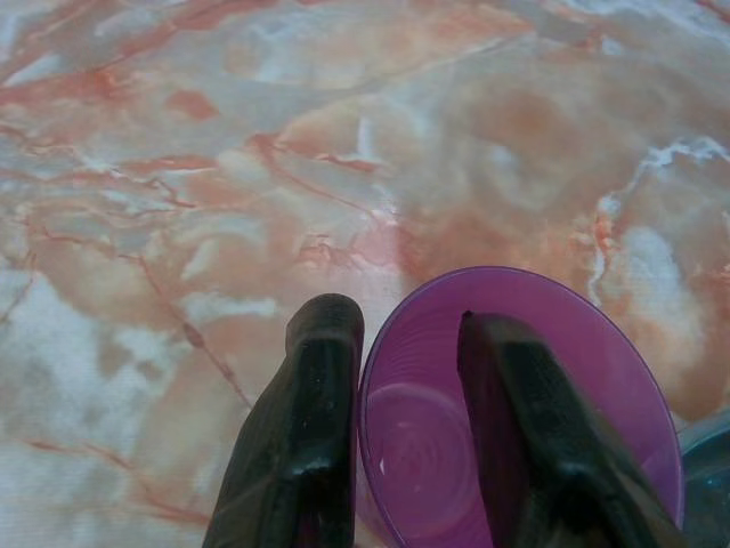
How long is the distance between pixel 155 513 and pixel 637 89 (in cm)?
35.2

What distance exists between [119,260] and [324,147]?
0.367 feet

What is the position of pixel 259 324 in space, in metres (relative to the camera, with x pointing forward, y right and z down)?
(0.189, -0.043, 0.022)

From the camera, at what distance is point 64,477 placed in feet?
0.51

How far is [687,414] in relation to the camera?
0.20m

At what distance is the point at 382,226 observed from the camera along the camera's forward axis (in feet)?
0.72

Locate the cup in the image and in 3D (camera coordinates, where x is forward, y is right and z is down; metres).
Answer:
(610, 371), at (0.114, 0.062, 0.025)

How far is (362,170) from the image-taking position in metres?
0.23

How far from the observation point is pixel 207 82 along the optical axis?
0.25 metres

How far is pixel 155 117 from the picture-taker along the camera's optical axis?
23.5 cm

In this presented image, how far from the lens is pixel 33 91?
0.23m

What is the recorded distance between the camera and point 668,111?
0.960 ft

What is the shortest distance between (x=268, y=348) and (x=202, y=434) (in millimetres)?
39

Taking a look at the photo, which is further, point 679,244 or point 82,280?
point 679,244

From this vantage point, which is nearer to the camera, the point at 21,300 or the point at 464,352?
the point at 464,352

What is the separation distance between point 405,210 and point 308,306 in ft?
0.44

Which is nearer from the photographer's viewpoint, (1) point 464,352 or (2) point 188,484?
(1) point 464,352

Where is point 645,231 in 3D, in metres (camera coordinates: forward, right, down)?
(0.241, 0.149, -0.021)
